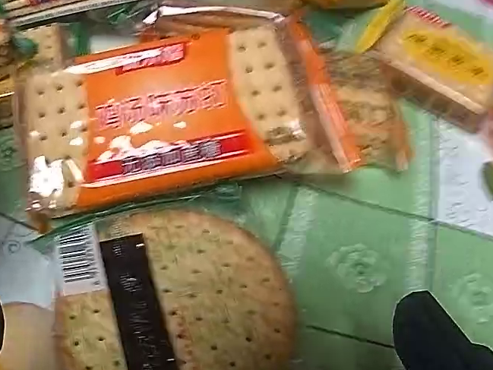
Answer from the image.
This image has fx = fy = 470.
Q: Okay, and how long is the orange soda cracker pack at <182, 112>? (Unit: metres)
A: 0.115 m.
